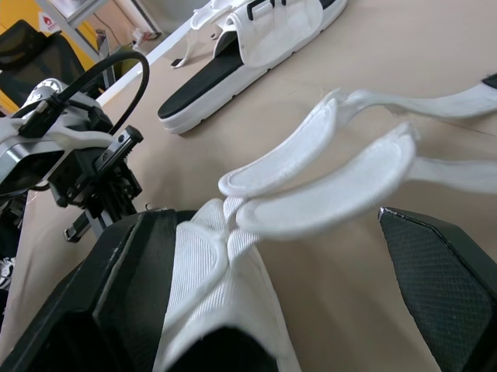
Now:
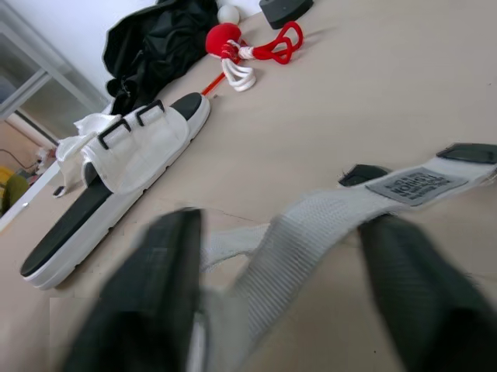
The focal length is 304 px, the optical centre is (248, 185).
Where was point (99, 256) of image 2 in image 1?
[222, 117]
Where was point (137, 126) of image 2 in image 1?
[280, 4]
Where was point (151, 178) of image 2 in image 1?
[277, 59]
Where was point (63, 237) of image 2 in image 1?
[197, 93]
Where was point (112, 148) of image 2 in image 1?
[256, 20]
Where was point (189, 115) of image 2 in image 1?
[327, 4]
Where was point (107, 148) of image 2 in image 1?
[252, 19]
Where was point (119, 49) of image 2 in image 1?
out of view
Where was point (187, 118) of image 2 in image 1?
[324, 7]
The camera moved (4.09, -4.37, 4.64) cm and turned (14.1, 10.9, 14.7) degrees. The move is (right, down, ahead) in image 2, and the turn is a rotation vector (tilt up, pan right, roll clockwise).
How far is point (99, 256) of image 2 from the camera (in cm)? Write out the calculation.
Match in image 1: (222, 117)
Lens distortion: small
Without the rotation = (222, 117) rotated by (-14.1, -10.9, -14.7) degrees = (156, 208)
Parallax in x = 156 - 99 = 57 px
Pixels from centre = 156 - 248 = -92 px
Depth = (focal length * move right - pixels from centre * move ahead) / parallax = (304 * 4.09 - (-92) * 4.64) / 57 = (1243.36 - (-426.88)) / 57 = 1670.24 / 57 = 29.3 cm
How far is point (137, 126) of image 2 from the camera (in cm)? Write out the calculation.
Match in image 1: (280, 4)
Lens distortion: small
Without the rotation = (280, 4) rotated by (-14.1, -10.9, -14.7) degrees = (188, 97)
Parallax in x = 188 - 137 = 51 px
Pixels from centre = 188 - 248 = -60 px
Depth = (focal length * move right - pixels from centre * move ahead) / parallax = (304 * 4.09 - (-60) * 4.64) / 51 = (1243.36 - (-278.4)) / 51 = 1521.76 / 51 = 29.8 cm
